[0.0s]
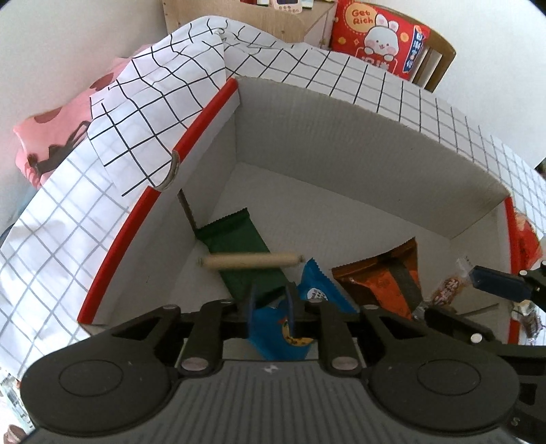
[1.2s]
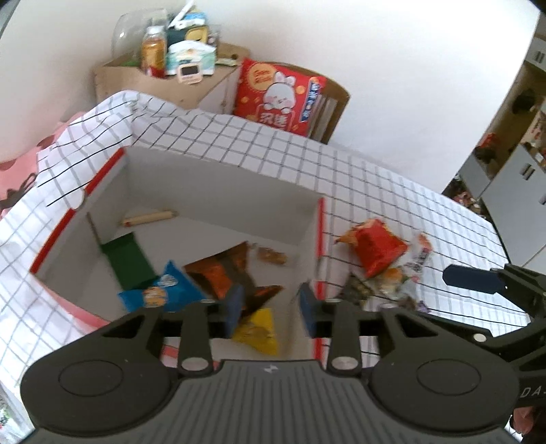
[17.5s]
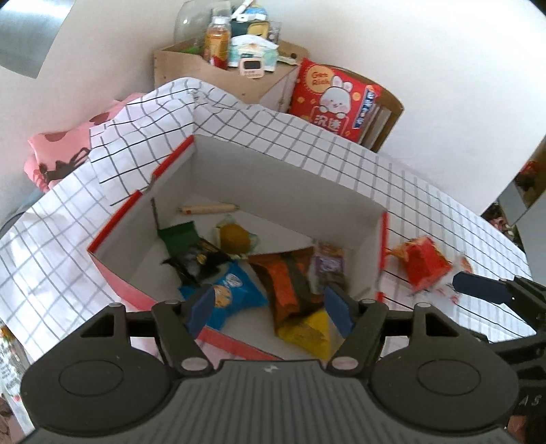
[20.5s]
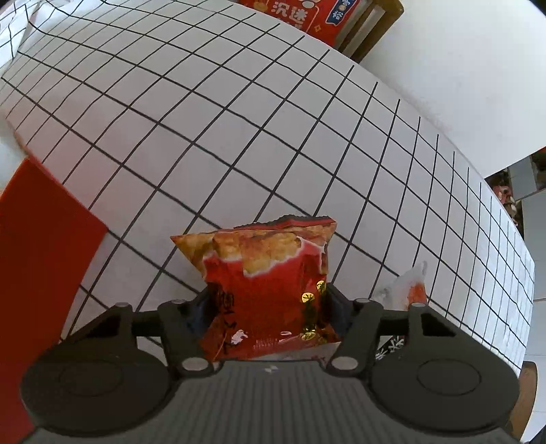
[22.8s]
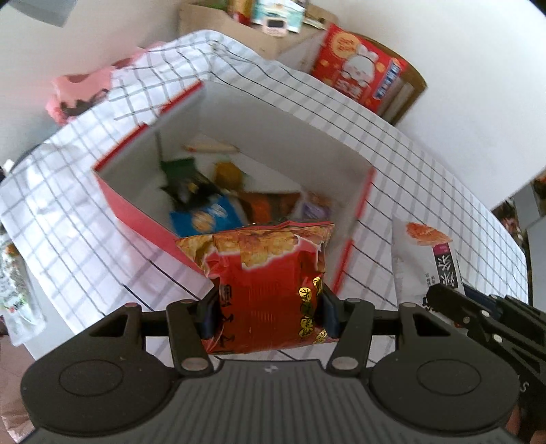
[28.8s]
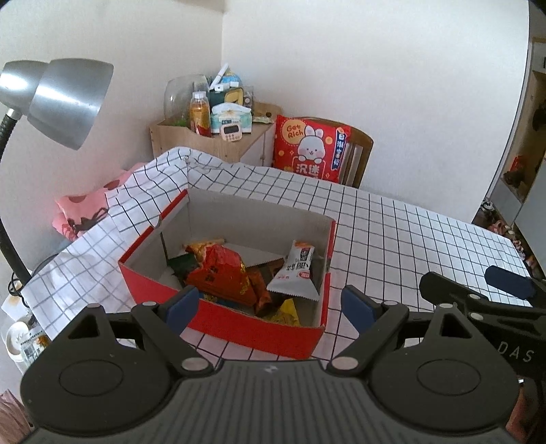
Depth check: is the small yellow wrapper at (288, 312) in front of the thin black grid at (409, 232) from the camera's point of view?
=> yes
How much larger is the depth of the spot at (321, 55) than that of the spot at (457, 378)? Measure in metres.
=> 0.944 meters
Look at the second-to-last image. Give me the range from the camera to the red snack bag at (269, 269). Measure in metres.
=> 0.113 meters
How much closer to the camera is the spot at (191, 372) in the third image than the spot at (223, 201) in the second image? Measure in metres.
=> 0.287 meters
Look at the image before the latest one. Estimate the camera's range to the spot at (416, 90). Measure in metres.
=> 0.839 meters
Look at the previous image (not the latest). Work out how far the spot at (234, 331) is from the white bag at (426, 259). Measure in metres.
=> 0.158 meters
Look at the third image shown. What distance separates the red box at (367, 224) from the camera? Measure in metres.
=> 0.329 meters
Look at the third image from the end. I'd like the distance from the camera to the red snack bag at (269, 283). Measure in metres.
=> 0.111 meters
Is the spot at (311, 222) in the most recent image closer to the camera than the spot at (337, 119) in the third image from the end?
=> no
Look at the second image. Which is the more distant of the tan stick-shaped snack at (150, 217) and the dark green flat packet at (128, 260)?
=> the tan stick-shaped snack
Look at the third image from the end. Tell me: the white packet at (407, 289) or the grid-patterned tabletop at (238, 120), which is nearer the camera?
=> the white packet
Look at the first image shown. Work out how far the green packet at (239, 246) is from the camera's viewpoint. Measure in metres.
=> 0.222 meters
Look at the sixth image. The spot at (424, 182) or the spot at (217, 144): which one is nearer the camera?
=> the spot at (217, 144)
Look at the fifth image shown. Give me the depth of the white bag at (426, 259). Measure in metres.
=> 0.176 meters
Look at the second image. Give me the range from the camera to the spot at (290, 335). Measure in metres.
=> 0.277 meters
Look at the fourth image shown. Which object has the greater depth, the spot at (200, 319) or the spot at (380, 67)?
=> the spot at (380, 67)
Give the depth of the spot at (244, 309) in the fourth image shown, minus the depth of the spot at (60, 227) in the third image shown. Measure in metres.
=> -0.171 meters
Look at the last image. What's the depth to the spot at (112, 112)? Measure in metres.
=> 0.587 meters
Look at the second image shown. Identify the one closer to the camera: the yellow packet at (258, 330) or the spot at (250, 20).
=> the yellow packet at (258, 330)
